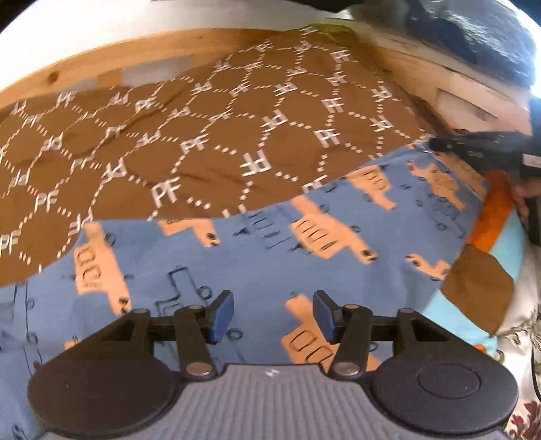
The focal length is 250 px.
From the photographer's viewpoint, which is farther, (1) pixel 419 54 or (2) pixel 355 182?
(1) pixel 419 54

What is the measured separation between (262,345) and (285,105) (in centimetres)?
27.0

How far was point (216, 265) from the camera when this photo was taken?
0.190m

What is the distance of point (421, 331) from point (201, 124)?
0.297 metres

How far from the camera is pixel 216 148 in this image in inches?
9.74

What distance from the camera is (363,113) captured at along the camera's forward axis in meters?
0.301

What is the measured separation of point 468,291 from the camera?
0.564 feet

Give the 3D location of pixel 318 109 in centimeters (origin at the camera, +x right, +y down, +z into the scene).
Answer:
(5.8, -16.0, 28.8)

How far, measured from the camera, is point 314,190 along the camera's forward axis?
0.254m

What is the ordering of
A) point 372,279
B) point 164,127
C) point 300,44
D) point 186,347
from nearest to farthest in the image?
point 186,347 → point 372,279 → point 164,127 → point 300,44

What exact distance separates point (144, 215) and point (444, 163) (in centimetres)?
36.9

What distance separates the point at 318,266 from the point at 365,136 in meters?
0.196

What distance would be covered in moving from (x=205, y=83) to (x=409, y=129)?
325 mm

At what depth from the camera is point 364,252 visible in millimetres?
201

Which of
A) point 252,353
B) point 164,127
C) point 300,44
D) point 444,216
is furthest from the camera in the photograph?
point 300,44

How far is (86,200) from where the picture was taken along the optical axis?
0.201 metres

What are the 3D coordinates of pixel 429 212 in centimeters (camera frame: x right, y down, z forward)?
(16.8, -2.4, 23.1)

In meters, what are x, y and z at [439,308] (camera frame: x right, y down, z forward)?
(0.134, 0.059, 0.162)

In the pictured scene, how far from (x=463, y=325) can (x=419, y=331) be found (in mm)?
131

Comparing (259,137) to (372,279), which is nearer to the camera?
(372,279)

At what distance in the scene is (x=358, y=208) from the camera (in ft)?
0.772

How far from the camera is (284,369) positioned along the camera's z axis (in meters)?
0.057

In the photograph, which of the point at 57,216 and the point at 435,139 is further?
the point at 435,139
